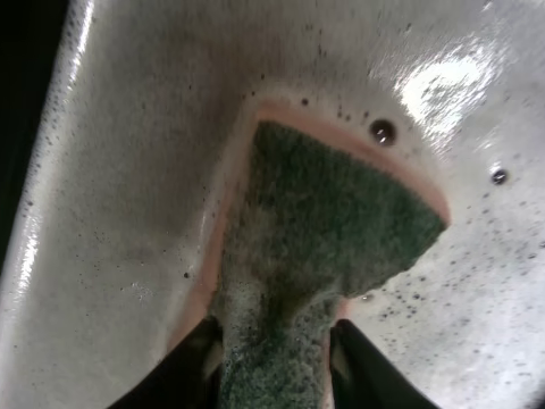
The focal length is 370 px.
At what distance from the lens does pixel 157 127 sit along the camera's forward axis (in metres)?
0.103

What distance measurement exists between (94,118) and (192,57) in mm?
33

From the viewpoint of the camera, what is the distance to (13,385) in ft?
0.433

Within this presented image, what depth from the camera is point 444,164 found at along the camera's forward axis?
0.100 m

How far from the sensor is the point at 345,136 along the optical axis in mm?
100

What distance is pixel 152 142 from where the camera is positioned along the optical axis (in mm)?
104

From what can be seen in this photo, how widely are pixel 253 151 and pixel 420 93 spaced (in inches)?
1.82

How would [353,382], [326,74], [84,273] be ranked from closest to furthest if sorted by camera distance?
[353,382], [326,74], [84,273]

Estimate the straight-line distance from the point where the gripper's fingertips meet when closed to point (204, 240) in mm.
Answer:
35

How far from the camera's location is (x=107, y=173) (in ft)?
0.352

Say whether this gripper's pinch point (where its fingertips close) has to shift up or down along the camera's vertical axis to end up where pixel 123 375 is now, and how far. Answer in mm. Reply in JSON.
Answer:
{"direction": "down", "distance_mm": 26}

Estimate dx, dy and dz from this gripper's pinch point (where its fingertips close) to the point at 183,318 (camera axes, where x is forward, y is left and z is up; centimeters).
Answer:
(2.5, 2.9, -0.3)

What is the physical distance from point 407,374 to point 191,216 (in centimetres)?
8.7

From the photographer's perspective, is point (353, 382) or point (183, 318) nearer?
point (353, 382)

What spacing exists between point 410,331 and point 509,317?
0.030 metres

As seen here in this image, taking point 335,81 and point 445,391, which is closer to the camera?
point 335,81

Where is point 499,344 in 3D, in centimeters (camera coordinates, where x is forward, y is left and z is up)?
(11.4, -7.2, -4.4)

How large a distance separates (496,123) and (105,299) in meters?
0.127

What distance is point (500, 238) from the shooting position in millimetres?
105

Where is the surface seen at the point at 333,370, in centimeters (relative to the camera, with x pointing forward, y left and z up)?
(9.3, -1.5, -4.2)

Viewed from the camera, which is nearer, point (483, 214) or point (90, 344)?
point (483, 214)

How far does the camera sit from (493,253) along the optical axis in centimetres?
10.6

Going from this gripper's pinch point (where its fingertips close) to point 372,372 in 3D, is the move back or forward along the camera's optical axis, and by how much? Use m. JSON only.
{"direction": "back", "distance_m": 0.029}

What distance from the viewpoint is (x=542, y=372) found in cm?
11.5

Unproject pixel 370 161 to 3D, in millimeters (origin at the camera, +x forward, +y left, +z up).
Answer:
(99, -26, 11)

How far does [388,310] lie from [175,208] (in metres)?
0.072

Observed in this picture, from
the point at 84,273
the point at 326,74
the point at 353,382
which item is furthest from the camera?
the point at 84,273
